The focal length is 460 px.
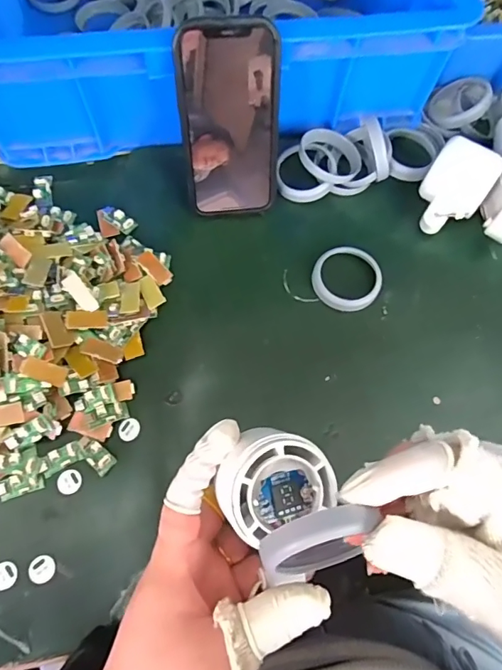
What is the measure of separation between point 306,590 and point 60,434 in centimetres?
22.0

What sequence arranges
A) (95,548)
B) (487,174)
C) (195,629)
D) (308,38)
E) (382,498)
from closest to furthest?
1. (382,498)
2. (195,629)
3. (95,548)
4. (308,38)
5. (487,174)

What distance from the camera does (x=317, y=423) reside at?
1.190ft

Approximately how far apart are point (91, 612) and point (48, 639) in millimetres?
29

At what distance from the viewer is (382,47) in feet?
1.246

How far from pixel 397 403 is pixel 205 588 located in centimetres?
20.5

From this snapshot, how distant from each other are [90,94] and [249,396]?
286mm

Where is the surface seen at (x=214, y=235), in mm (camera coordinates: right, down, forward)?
(-33, -89, 414)

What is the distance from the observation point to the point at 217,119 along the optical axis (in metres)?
0.369

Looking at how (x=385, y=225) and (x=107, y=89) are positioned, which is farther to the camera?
(x=385, y=225)

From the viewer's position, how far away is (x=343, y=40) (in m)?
0.369

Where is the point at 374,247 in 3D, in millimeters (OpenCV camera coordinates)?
(114, -81, 430)

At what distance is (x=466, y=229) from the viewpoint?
42.6 centimetres

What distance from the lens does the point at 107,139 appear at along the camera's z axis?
17.08 inches

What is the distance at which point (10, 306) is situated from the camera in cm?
36.6

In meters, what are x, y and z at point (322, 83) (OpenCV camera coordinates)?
(0.065, -0.229, 0.424)

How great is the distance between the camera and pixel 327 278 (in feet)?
1.316

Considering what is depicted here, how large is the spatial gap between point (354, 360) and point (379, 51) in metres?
0.255

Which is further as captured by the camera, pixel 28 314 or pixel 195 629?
pixel 28 314

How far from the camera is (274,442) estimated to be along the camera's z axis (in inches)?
9.43

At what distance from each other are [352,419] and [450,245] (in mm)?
192

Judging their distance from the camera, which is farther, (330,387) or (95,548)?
(330,387)

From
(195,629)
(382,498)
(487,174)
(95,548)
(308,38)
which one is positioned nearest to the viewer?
(382,498)
